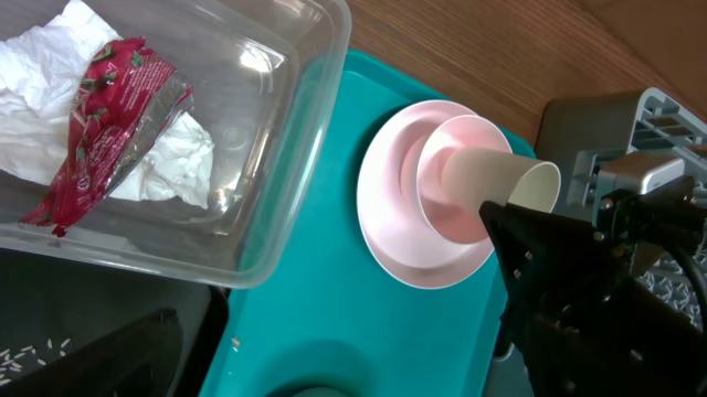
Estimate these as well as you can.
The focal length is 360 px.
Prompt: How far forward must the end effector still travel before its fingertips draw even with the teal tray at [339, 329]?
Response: 18 cm

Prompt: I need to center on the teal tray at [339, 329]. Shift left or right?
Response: left

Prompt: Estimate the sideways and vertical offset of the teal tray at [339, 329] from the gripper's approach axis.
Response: left 1 cm and down 19 cm

